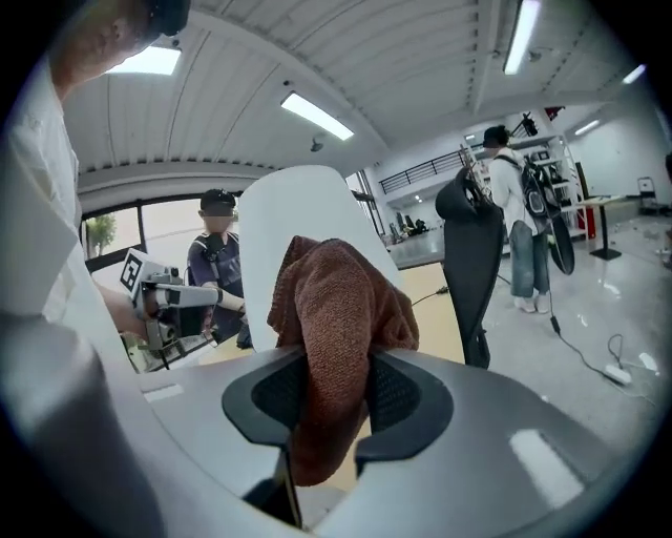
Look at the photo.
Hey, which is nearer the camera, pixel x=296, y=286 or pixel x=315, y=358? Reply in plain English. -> For pixel x=296, y=286 versus pixel x=315, y=358, closer to the camera is pixel x=315, y=358.
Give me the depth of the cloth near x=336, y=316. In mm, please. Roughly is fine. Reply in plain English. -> In camera coordinates, the cloth near x=336, y=316 has a depth of 88mm.
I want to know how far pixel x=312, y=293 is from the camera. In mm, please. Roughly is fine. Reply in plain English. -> Pixel x=312, y=293 sits 95mm from the camera.
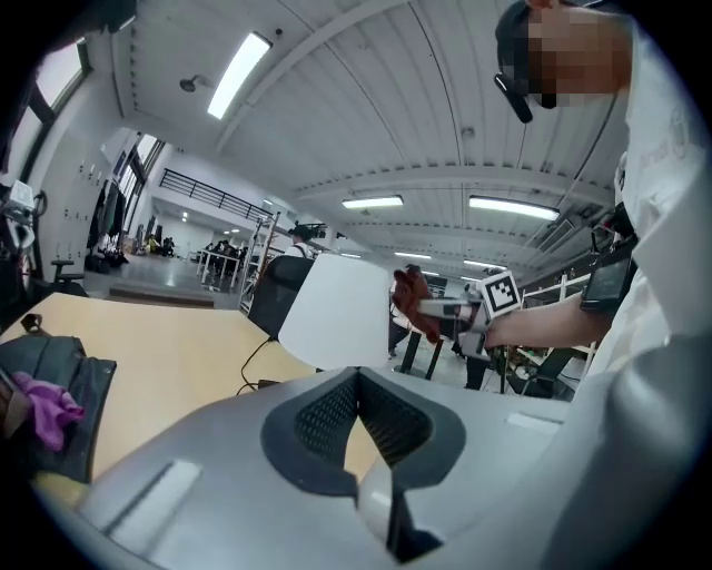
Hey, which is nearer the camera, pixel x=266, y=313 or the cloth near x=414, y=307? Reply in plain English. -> For pixel x=266, y=313 versus the cloth near x=414, y=307, closer to the camera is the cloth near x=414, y=307.
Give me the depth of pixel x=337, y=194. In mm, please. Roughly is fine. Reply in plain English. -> In camera coordinates, pixel x=337, y=194 has a depth of 3286mm.
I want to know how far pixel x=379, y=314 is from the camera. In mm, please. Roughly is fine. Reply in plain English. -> Pixel x=379, y=314 sits 279mm from the camera.
